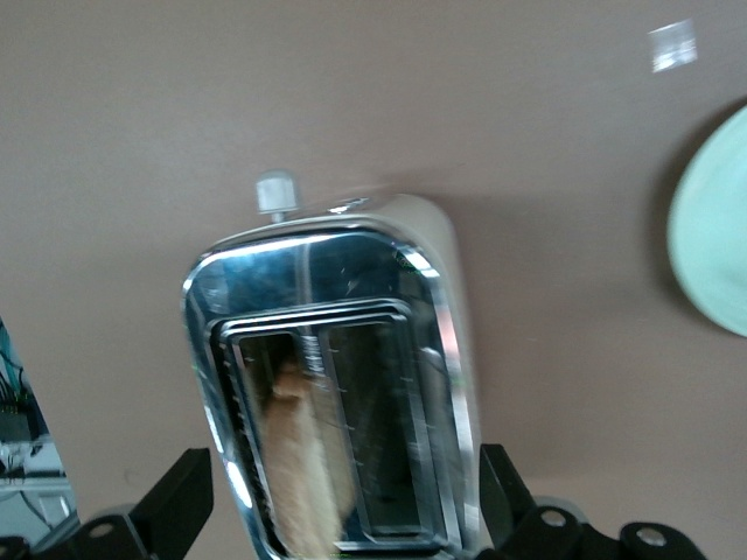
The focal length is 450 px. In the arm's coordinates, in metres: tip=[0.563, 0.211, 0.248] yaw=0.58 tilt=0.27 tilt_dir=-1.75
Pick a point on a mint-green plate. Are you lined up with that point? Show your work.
Mint-green plate: at (709, 204)
Going straight down, the gripper lands at: (386, 359)
Offset right in the image ≈ 0.222 m
Offset up in the image ≈ 0.065 m
Image right, in the arm's axes = (cos(yaw), sin(yaw)) = (cos(0.58), sin(0.58)) = (0.836, 0.548)
Image up, in the arm's axes = (-sin(yaw), cos(yaw)) = (-0.548, 0.836)
Move = offset right × image right + offset up × image up = 0.222 × (0.836, 0.548) + 0.065 × (-0.548, 0.836) = (0.150, 0.176) m
Goal = tip + move = (0.563, 0.211) + (0.150, 0.176) = (0.713, 0.387) m
Length of the move = √(0.150² + 0.176²) = 0.231 m
Lined up (within 0.02 m)? 0.231 ≥ 0.02, so no
